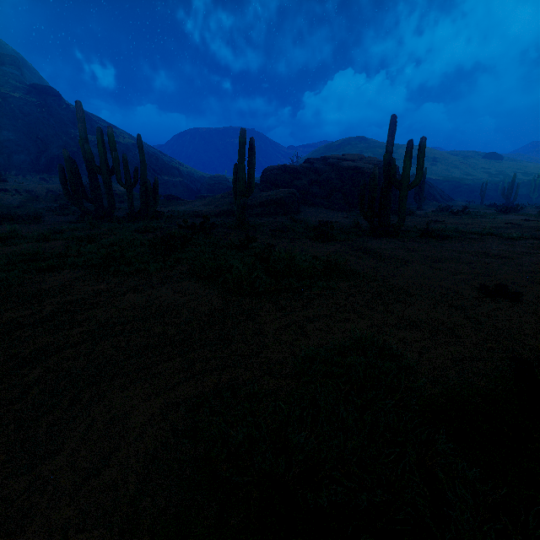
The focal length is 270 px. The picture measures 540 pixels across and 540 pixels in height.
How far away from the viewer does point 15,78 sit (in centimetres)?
4753

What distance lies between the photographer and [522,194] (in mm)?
52312

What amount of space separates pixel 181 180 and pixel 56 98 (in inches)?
1072

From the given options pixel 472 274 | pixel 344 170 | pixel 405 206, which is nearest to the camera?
pixel 472 274

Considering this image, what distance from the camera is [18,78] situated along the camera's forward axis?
1896 inches

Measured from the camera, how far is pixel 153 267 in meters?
4.83

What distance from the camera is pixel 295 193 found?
57.2ft

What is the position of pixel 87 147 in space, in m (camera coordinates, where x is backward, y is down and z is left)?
(-13.40, -6.09, 9.06)

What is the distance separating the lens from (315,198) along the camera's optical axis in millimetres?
20375

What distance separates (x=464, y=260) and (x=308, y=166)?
19.8 m

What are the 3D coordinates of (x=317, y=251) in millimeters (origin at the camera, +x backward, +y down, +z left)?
(-6723, -452, -1187)

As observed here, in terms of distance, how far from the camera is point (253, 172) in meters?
10.2

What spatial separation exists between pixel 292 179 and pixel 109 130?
12847 mm

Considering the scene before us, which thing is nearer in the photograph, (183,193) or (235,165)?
(235,165)

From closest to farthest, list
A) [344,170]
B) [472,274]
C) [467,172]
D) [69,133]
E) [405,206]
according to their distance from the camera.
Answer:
[472,274], [405,206], [344,170], [69,133], [467,172]

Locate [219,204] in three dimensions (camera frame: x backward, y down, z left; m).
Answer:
(-23.19, -5.62, 4.31)

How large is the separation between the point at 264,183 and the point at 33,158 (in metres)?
32.8

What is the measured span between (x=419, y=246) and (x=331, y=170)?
53.9 feet

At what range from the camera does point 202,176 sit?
192 feet

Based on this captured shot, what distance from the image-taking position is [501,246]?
7.35 m

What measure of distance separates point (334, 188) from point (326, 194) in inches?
28.1

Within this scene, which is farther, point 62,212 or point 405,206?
point 62,212

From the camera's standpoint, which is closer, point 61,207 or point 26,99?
point 61,207
